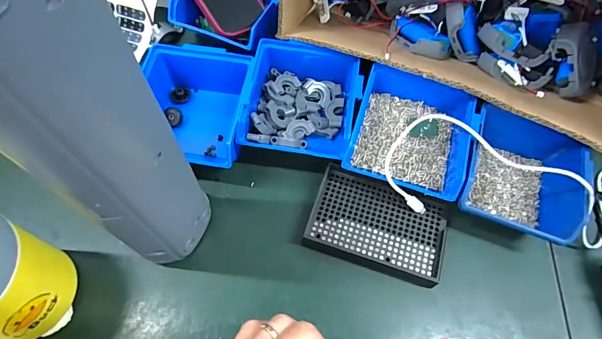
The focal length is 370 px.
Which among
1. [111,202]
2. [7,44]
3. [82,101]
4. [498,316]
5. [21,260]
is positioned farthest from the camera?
[498,316]

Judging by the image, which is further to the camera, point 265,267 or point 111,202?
point 265,267

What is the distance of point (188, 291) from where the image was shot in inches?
13.83

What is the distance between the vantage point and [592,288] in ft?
1.21

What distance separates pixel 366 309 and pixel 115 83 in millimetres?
283

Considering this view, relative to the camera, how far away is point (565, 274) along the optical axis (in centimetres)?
37.5

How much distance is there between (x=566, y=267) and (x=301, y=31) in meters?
0.38

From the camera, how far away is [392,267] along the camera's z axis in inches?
13.96

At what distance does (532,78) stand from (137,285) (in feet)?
1.55

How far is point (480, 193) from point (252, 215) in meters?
0.25

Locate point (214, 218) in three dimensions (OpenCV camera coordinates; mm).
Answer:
(-91, 52, 385)

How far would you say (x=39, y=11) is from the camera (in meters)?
0.13

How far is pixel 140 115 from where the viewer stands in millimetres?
210

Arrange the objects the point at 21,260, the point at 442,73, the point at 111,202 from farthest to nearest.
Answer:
the point at 442,73
the point at 21,260
the point at 111,202

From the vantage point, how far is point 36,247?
0.29 metres

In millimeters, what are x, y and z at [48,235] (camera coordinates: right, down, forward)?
(-257, 67, 371)

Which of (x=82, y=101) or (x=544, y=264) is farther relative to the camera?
(x=544, y=264)

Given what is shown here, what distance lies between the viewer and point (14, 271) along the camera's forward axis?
0.850 feet

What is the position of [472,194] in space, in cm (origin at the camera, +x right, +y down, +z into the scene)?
(18.4, 2.7, 39.3)

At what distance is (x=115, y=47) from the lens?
0.17 meters

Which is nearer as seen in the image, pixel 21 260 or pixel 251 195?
pixel 21 260

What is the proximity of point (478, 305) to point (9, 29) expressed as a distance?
1.296 ft

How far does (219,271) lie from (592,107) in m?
0.46
